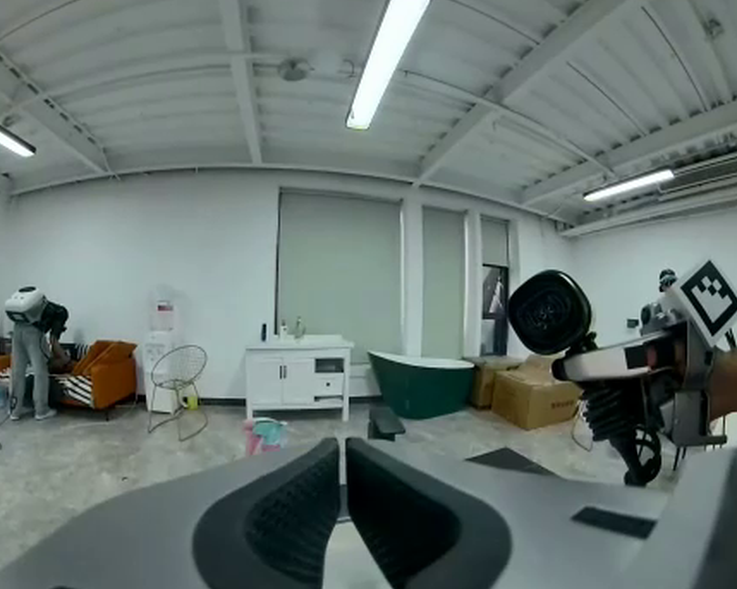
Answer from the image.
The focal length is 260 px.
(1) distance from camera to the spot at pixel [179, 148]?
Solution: 2.20m.
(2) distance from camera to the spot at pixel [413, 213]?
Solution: 3.24m.
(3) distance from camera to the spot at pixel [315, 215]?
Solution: 2.96m.
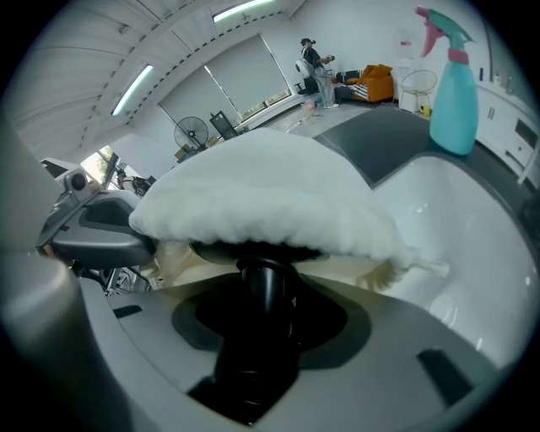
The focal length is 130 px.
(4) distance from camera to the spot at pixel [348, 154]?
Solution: 0.18m.
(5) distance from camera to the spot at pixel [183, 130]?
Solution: 2.28m.
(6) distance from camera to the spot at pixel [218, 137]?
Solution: 3.57m.
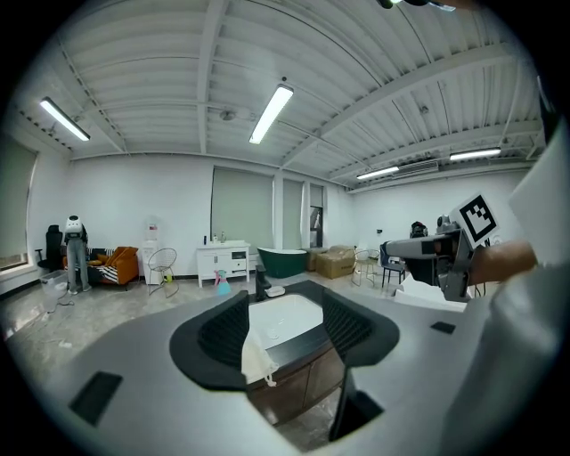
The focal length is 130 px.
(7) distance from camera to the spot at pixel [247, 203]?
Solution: 3.15m.
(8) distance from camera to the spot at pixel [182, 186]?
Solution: 2.35m.
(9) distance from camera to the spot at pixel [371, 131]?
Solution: 1.83m.
